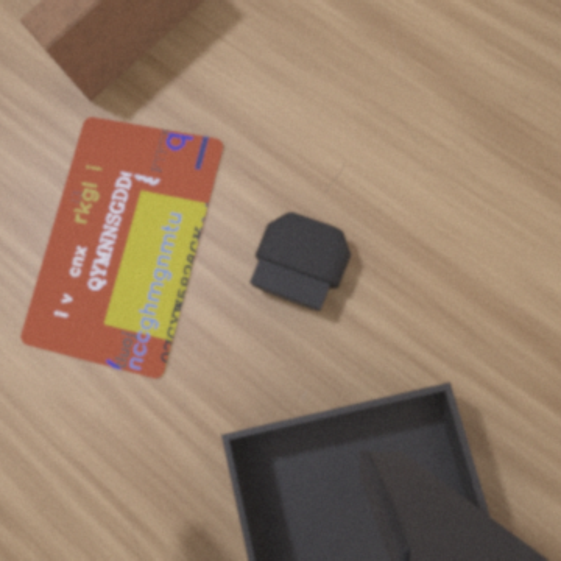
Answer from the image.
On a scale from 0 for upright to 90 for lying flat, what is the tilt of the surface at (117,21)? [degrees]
0°

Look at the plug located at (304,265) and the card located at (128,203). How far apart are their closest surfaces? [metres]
0.022 meters

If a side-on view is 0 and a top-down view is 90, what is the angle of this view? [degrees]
78°

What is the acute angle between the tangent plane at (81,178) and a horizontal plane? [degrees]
0°

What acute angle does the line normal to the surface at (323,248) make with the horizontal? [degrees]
89°

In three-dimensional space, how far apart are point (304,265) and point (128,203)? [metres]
0.069 meters

